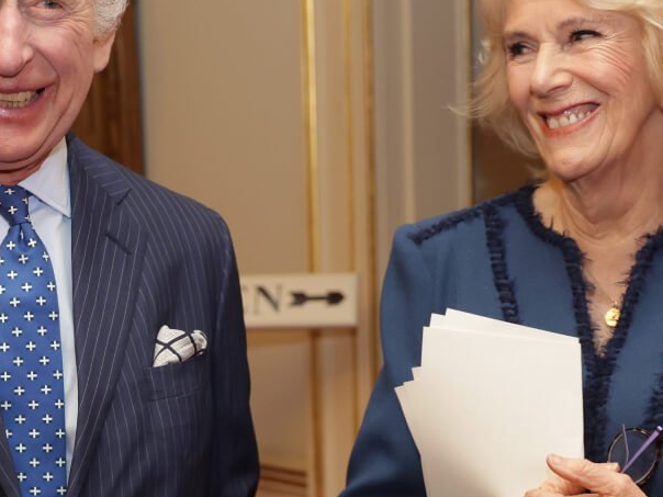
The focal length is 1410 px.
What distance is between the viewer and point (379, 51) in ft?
11.1

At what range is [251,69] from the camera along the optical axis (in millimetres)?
3600

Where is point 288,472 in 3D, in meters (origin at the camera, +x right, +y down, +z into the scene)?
(-0.11, 0.57, 3.59)

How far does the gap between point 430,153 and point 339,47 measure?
34 cm

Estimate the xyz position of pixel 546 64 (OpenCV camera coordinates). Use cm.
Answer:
(28, -24, 187)

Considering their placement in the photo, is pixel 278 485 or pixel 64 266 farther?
pixel 278 485

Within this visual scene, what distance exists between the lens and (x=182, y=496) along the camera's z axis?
69.5 inches

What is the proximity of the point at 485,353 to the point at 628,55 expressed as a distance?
456 millimetres

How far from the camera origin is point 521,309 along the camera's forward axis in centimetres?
191

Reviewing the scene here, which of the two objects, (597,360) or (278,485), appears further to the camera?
(278,485)

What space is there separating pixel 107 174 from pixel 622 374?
2.38 ft

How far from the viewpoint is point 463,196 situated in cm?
349

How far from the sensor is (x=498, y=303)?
1.91m

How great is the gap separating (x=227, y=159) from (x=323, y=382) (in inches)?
25.8

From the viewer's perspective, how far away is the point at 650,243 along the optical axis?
1.91m

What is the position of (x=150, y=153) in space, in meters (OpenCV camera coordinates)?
(-0.50, -0.27, 3.92)

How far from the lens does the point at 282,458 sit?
360cm

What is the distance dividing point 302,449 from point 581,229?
1723mm

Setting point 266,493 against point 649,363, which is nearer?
point 649,363

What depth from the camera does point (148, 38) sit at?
3884 mm

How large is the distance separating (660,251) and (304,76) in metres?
1.67
